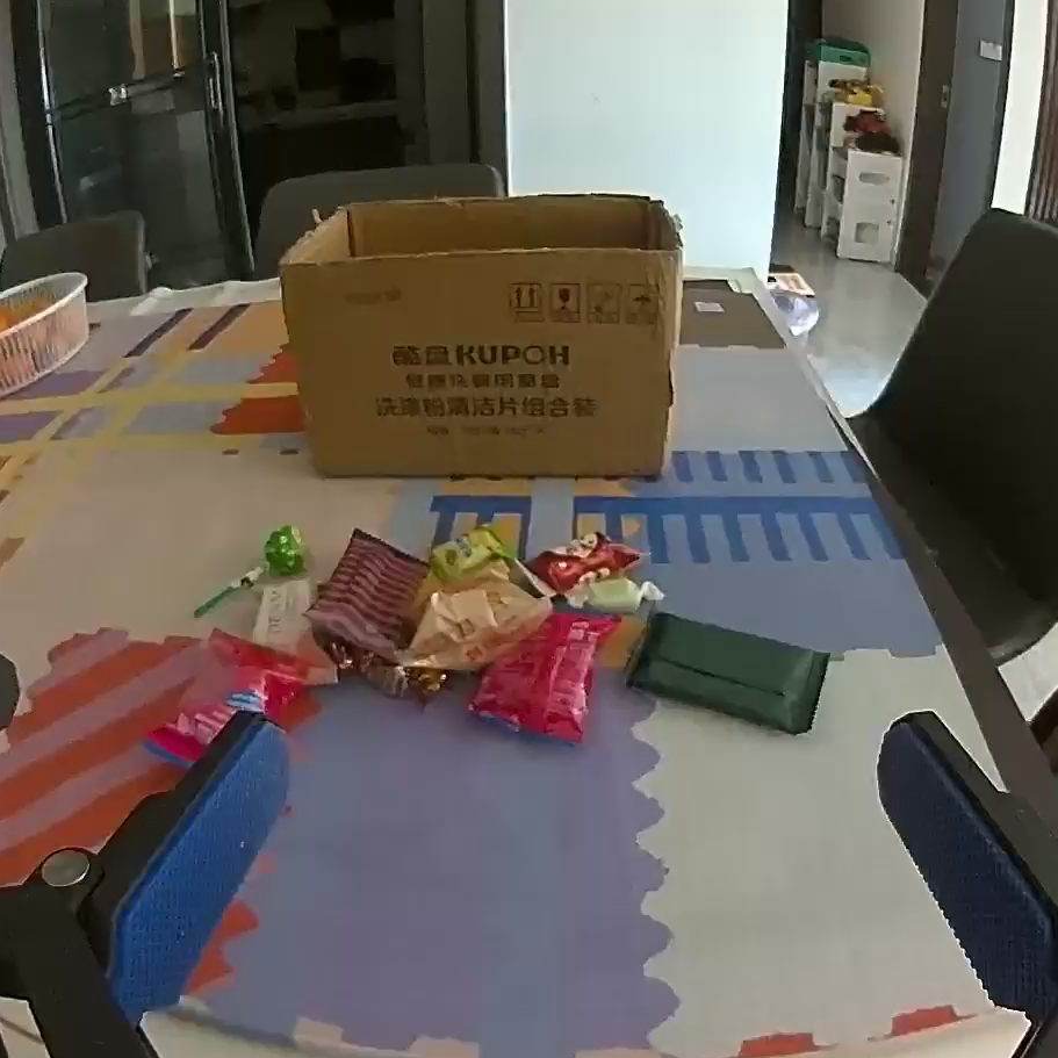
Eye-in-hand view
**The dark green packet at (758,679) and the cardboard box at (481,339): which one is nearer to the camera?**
the dark green packet

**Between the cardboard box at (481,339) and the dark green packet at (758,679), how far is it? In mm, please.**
237 mm

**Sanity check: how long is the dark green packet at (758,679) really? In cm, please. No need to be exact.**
9 cm

